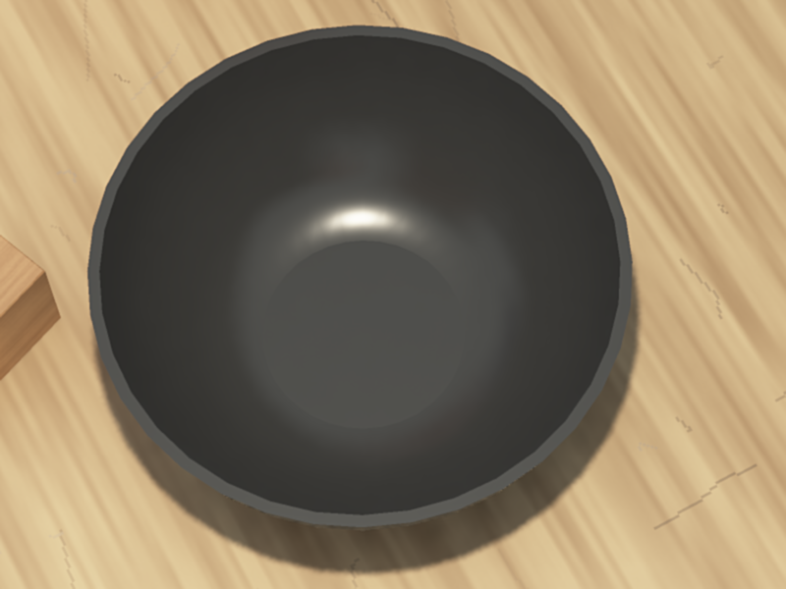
**Question:** Is the bowl at pixel (360, 277) more distant from the camera than 33 cm?
**Answer:** yes

**Question:** Depth reading at the point at (196, 278) in centimetres?
**Answer:** ~69.7 cm

**Question:** Report the depth value at the point at (571, 416). Give it in centimetres.
**Answer:** ~64.3 cm

**Question:** Estimate, in the real 3D scene, the distance from the point at (196, 278) to the bowl at pixel (360, 277). Give it in centimetres.
**Answer:** ~4.3 cm

**Question:** How far back from the lens is the point at (352, 315) in centimetres?
**Answer:** ~70.2 cm

